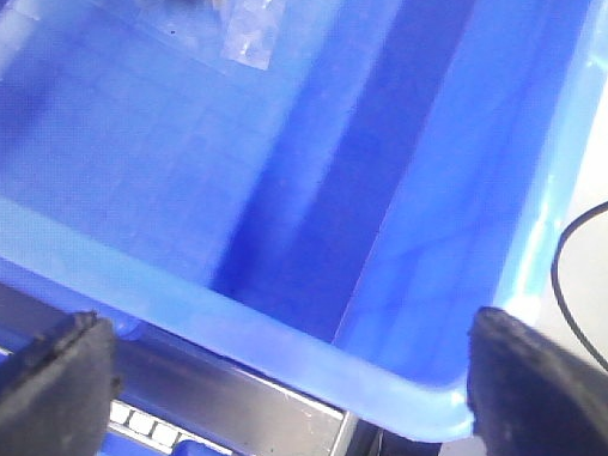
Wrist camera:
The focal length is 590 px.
So how far away from us is the surface at (487, 378) in this picture?
107 millimeters
State how much farther from the camera the surface at (436, 244) is than the surface at (60, 342).
165 millimeters
From this vantage point, how far off is the surface at (172, 226)?
328 millimeters
Checking: how far is the surface at (162, 176) from my camera right now?
332 millimeters
Estimate, in the real 3D scene, the distance from the surface at (162, 176) to the surface at (436, 244).
160 millimeters
